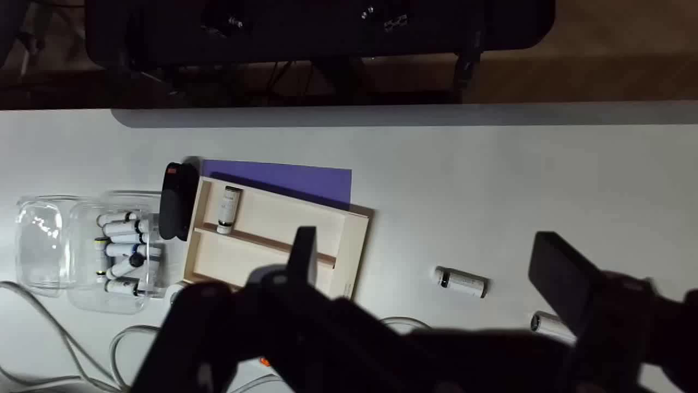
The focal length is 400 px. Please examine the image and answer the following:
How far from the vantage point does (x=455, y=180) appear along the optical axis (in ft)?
2.001

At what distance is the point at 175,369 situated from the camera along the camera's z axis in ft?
0.266

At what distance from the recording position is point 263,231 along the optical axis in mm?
665

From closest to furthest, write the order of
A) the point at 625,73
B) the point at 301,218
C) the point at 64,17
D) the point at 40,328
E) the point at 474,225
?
1. the point at 474,225
2. the point at 301,218
3. the point at 40,328
4. the point at 625,73
5. the point at 64,17

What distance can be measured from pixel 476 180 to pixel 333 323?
55.3 centimetres

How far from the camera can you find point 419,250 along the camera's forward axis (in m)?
0.622

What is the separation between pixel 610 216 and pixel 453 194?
0.221 metres

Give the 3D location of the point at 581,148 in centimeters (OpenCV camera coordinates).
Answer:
(33.3, -7.2, 57.9)

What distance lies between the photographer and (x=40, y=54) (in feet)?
5.392

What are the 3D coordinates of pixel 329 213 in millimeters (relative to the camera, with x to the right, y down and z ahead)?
(-35, 24, 642)

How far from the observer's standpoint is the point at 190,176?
0.670 m

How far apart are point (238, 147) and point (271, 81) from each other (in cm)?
81.3

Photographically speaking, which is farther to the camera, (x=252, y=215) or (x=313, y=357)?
(x=252, y=215)

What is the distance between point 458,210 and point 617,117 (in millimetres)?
256

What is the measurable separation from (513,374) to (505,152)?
22.01 inches

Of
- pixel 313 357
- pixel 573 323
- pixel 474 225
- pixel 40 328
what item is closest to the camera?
pixel 313 357

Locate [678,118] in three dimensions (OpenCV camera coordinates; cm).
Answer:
(45.6, -11.1, 55.8)

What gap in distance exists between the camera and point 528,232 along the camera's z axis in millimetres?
593

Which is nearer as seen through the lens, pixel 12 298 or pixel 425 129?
pixel 425 129

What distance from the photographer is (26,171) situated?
0.747 metres

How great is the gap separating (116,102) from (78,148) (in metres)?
1.013

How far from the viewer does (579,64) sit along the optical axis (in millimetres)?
1284
